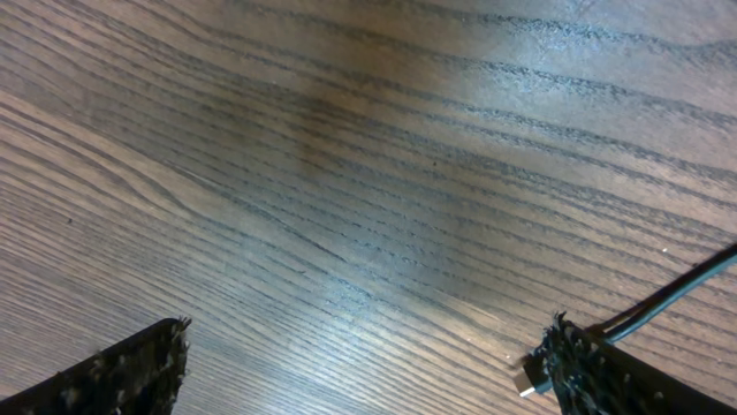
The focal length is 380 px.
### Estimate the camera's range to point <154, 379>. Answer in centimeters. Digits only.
8.2

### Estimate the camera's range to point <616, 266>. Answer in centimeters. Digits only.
13.5

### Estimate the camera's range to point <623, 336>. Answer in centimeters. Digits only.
14.6

